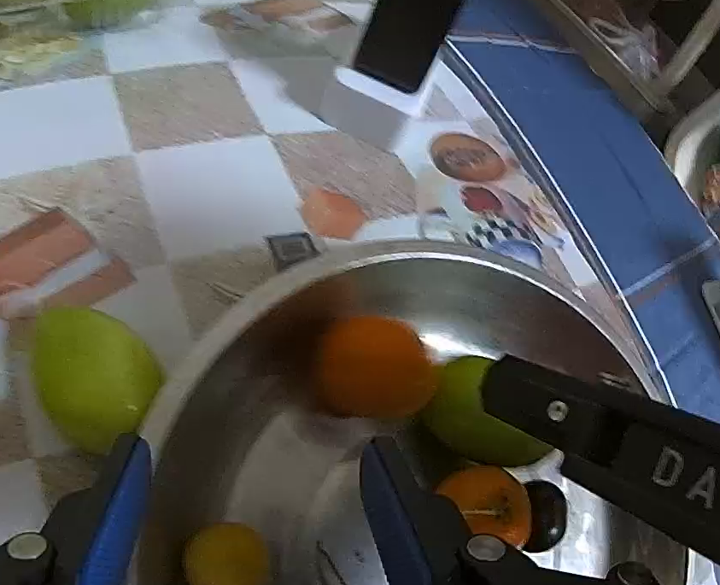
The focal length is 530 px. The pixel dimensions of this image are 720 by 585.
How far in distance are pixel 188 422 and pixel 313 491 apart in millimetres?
54

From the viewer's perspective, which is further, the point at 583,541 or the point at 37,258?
the point at 583,541

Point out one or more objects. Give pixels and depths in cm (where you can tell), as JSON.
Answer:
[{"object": "green mango", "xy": [472, 421]}, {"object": "steel bowl", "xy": [412, 254], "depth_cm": 19.4}]

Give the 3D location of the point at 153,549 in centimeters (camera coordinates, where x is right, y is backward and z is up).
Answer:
(-5.4, -12.3, -7.1)

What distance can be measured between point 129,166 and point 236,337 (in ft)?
0.352

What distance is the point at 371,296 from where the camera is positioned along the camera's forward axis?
0.193 m

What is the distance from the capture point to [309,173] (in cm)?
24.1

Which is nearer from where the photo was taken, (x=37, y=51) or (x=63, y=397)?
(x=63, y=397)

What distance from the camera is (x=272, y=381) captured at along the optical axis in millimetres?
174

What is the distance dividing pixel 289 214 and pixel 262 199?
0.53 inches

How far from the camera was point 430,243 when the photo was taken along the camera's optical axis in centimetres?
20.1

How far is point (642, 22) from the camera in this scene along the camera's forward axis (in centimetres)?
49.2

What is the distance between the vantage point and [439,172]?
27.4 centimetres

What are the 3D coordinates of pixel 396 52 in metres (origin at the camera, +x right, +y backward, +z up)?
(0.022, -0.232, 0.113)

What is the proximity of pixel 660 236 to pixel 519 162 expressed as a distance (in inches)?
5.07

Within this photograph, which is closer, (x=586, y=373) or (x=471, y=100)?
(x=586, y=373)

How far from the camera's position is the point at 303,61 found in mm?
283

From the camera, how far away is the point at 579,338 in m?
0.218
